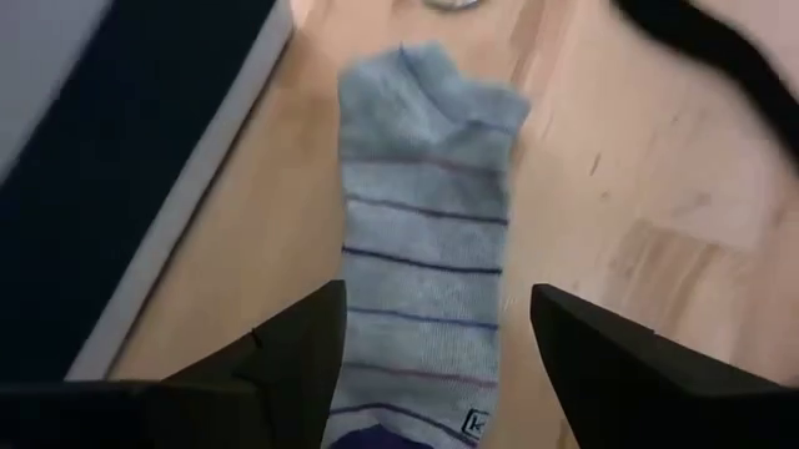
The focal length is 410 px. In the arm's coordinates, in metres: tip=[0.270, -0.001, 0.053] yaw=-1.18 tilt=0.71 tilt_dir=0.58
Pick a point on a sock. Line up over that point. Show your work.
Sock: at (422, 397)
Spot straight below the gripper: (456, 334)
Error right in the picture ≈ -0.017 m
Error up in the picture ≈ -0.030 m
Picture right, in the arm's axes = (cos(yaw), sin(yaw)) = (cos(-1.18), sin(-1.18)) = (0.381, -0.925)
Picture up, in the arm's axes = (-sin(yaw), cos(yaw)) = (0.925, 0.381)
Move = error right * picture right + error up * picture up = -0.017 * (0.381, -0.925) + (-0.030) * (0.925, 0.381) = (-0.034, 0.004) m
Goal = tip + move = (0.270, -0.001) + (-0.034, 0.004) = (0.236, 0.003) m
Distance to move = sqrt((-0.034)^2 + 0.004^2) = 0.034 m
Already lined up (within 0.02 m)? 0.034 >= 0.02, so no
